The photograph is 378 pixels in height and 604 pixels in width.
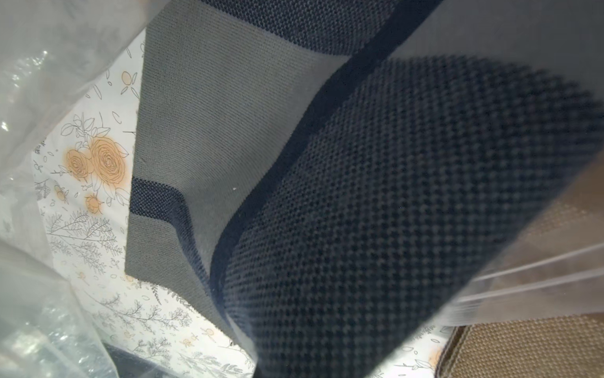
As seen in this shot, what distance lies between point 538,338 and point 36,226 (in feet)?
1.545

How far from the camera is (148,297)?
0.916 ft

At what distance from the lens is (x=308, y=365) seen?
6.5cm

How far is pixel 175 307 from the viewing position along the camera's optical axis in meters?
0.272

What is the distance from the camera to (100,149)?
232mm

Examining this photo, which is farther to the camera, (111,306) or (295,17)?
(111,306)

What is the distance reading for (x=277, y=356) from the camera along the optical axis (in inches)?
2.73

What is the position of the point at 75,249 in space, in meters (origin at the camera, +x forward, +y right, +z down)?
(0.288, -0.269, 0.066)

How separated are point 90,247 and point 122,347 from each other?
145 mm

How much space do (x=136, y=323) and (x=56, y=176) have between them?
0.592 feet

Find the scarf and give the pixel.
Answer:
[410,209]

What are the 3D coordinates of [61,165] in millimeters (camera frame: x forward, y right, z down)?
(251, -246, -23)

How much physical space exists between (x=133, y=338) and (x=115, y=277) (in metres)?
0.087

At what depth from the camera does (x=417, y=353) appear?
0.694ft

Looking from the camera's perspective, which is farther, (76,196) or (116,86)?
(76,196)

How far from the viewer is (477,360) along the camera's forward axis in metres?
0.160

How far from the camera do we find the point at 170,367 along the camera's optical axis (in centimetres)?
31.0

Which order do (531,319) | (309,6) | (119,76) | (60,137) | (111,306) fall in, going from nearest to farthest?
(309,6)
(531,319)
(119,76)
(60,137)
(111,306)
